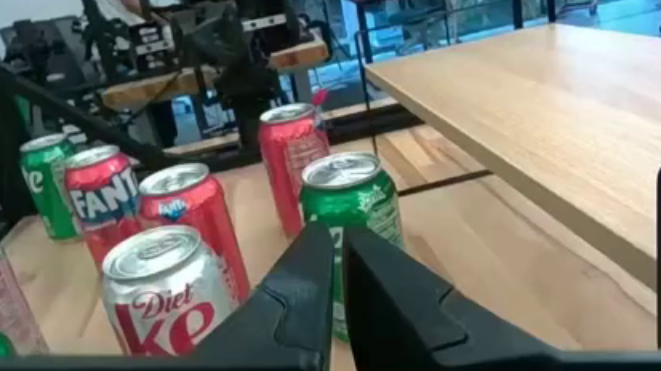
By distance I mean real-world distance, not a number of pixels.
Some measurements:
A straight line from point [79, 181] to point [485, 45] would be 38.9 centimeters long.
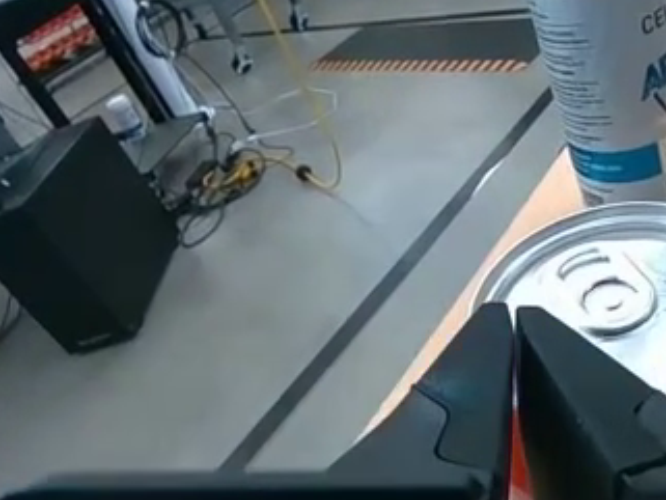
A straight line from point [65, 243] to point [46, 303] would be 22.8 centimeters long.
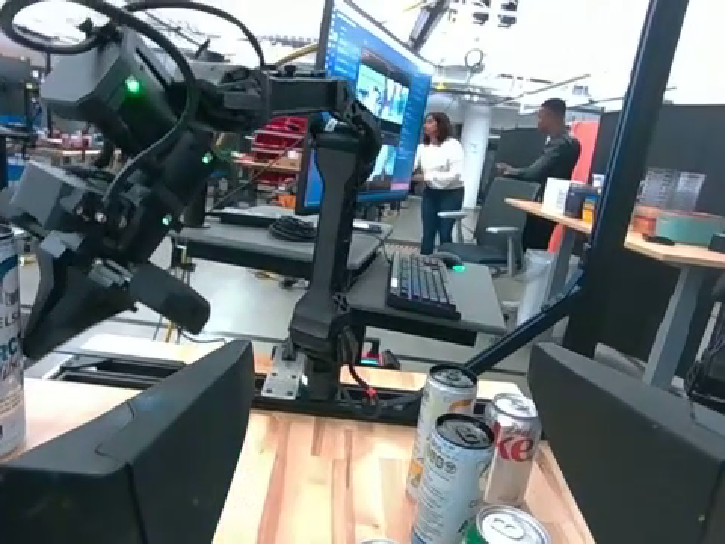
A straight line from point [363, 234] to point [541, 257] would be 237.6 centimeters long.
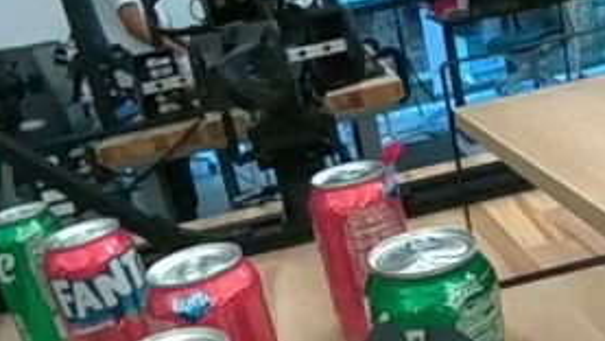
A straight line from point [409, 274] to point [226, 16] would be 35.4 centimeters long.
